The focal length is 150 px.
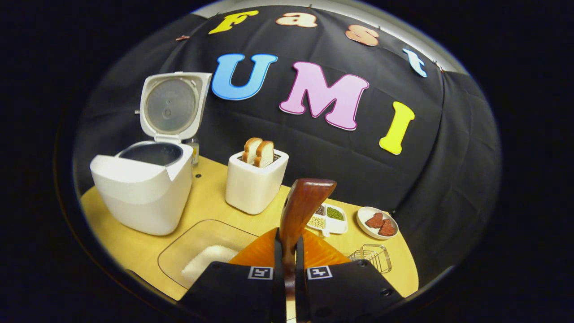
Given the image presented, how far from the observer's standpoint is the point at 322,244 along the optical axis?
101 mm

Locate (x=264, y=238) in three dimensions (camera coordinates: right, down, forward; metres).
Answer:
(-0.021, 0.076, 0.113)

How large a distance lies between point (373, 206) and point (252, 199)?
750 mm

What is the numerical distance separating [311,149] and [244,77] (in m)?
0.52

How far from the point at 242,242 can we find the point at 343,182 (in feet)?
1.94

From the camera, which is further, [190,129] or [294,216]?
[190,129]

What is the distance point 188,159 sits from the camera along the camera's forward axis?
322 millimetres

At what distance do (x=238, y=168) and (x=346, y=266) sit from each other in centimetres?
32.8

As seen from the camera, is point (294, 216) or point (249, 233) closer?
point (294, 216)

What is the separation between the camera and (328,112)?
1.948 ft

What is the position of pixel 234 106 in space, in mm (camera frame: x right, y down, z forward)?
(-261, -326, 614)

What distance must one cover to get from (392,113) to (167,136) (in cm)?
98.4

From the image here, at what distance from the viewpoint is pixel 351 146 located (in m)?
0.64

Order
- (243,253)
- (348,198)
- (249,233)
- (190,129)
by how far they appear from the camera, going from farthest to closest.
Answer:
1. (348,198)
2. (190,129)
3. (249,233)
4. (243,253)

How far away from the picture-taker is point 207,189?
43.8 centimetres

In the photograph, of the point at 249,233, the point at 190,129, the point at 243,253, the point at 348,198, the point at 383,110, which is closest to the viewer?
the point at 243,253

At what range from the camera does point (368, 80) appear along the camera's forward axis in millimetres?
502

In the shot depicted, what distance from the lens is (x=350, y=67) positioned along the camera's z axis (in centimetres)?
49.1

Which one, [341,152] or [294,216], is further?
[341,152]

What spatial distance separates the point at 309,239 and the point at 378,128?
2.289ft

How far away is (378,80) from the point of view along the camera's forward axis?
0.49 m

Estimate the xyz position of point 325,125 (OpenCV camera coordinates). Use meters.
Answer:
(0.173, -0.201, 0.617)

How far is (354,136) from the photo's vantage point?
61.6 centimetres
